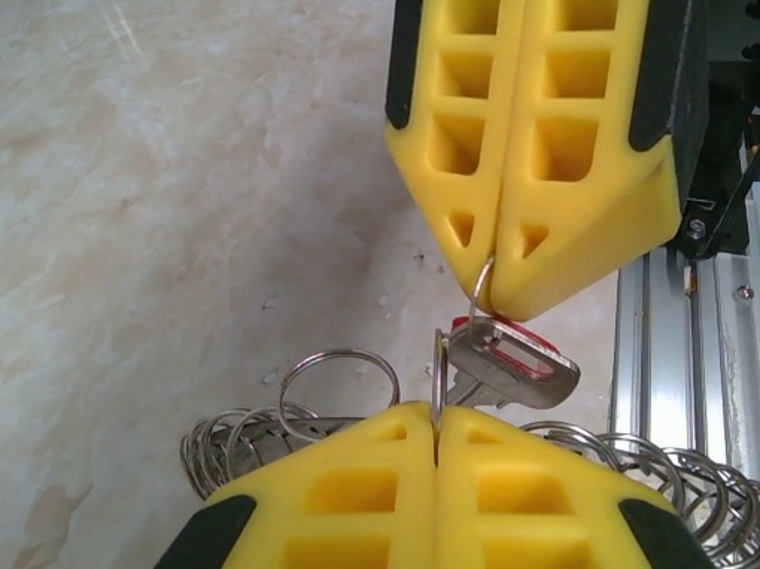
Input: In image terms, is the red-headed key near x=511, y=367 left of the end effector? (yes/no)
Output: No.
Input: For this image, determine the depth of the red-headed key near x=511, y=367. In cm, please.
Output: 10.7 cm.
